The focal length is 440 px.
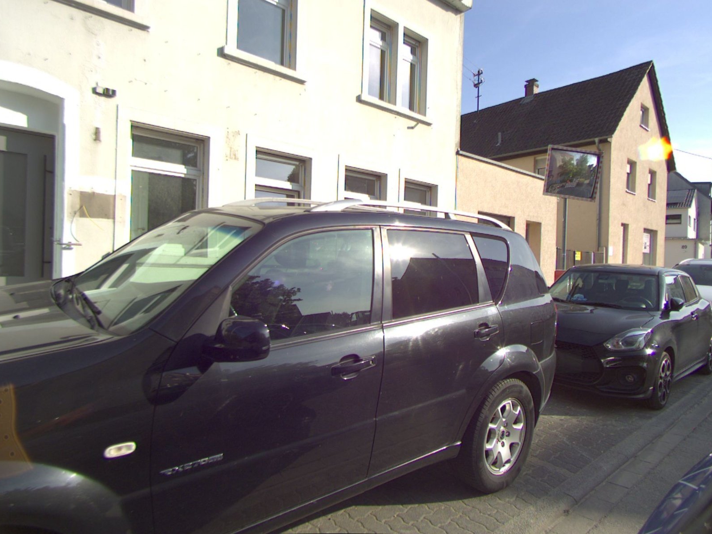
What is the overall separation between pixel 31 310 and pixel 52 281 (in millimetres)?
755

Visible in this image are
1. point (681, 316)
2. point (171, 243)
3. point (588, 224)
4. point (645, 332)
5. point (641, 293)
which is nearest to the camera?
point (171, 243)

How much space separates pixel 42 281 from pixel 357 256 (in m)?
1.73

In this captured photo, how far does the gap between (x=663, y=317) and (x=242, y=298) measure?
14.4 feet

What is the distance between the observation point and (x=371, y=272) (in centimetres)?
225

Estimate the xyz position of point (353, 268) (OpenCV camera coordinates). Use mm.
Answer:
(-12, 4, 2191)

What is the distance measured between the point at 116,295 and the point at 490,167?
11605 millimetres

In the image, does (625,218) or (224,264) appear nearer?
(224,264)

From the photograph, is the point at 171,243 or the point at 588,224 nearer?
the point at 171,243

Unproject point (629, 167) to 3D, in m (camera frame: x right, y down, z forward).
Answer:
(11.39, -4.00, 18.91)

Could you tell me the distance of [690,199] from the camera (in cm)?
3260

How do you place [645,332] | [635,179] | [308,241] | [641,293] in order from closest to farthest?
1. [308,241]
2. [645,332]
3. [641,293]
4. [635,179]

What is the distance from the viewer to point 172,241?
2.38m

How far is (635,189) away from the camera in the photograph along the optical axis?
769 inches

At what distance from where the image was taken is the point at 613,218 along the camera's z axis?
17.9 metres

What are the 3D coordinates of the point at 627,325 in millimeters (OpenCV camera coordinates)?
(2854, 589, 4786)

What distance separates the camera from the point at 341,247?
227 centimetres

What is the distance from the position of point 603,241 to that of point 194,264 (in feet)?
63.5

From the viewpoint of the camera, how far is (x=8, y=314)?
1717 mm

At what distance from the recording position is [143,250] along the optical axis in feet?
7.27

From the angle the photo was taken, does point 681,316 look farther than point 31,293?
Yes

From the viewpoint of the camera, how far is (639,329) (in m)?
4.58

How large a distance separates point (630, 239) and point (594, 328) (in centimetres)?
1727
